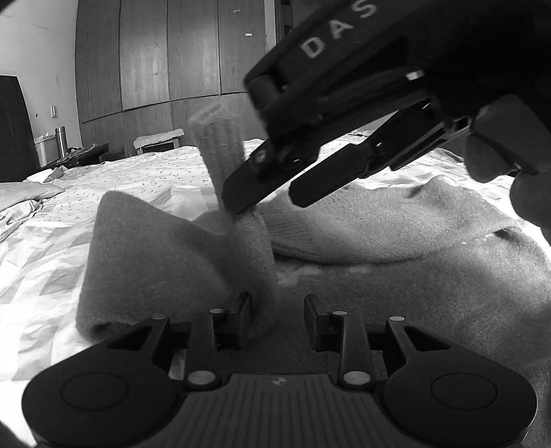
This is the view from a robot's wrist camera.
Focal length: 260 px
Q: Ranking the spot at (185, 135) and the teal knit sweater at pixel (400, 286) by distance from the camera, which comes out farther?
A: spot at (185, 135)
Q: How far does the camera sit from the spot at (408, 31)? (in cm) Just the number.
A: 4.9
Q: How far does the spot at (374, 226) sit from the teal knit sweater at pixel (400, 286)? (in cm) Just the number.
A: 10.4
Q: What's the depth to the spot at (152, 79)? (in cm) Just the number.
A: 175.3
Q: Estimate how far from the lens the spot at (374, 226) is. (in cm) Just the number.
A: 29.1
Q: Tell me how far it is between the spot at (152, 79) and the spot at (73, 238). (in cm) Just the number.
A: 197.8
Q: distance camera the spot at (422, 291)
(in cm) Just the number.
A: 19.0
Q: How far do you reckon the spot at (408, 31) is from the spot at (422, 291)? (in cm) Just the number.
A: 19.7
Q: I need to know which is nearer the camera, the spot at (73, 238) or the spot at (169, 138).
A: spot at (73, 238)
